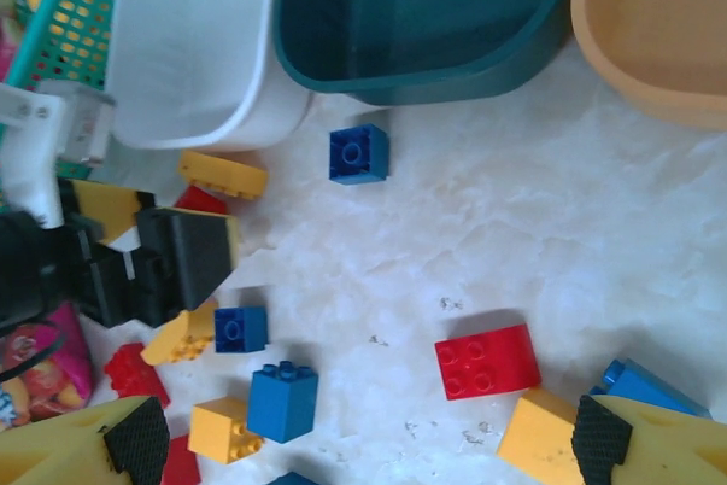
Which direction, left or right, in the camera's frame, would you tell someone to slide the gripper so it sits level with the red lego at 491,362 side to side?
right
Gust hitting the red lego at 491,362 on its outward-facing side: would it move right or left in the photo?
left
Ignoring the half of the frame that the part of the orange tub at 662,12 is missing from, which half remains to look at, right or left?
right
